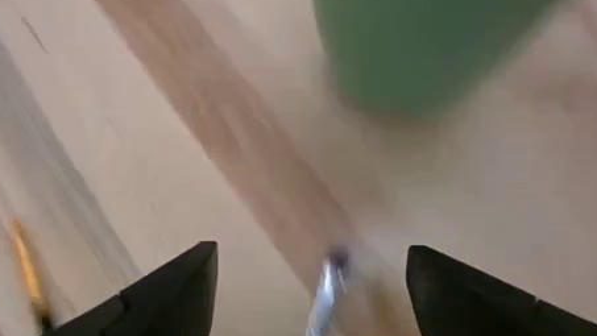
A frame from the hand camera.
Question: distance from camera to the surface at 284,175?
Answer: 0.160 m

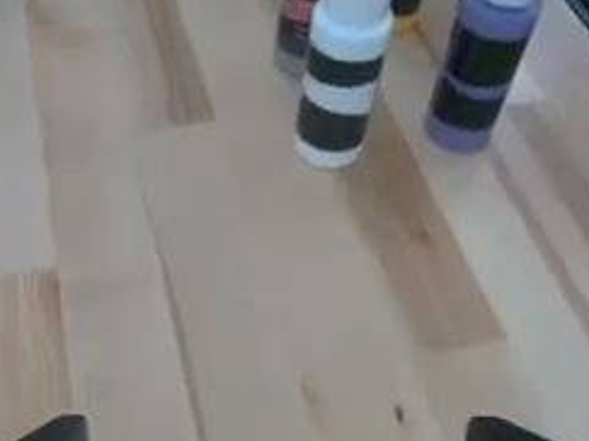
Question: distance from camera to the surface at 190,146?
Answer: 0.390 m

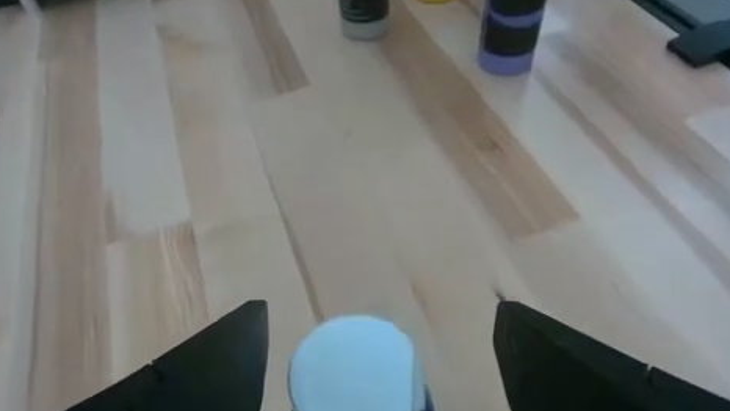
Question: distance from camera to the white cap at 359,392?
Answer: 0.093 m

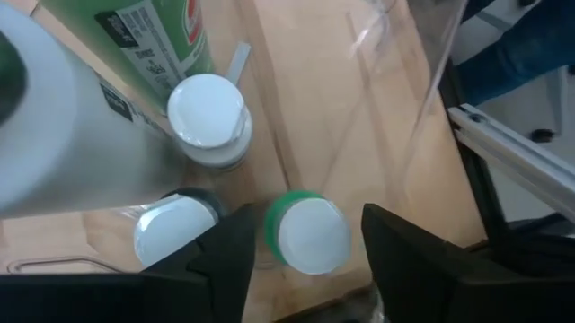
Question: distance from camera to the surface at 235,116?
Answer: 0.107 m

